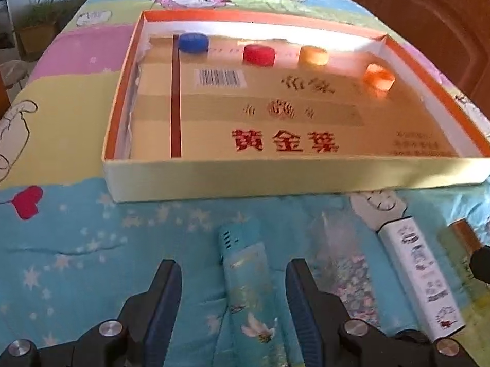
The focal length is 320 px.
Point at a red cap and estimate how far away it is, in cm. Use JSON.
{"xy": [257, 55], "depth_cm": 27.2}
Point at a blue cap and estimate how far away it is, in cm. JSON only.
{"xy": [194, 43], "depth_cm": 28.0}
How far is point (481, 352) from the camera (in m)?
0.13
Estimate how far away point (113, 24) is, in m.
0.33
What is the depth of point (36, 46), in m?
1.43
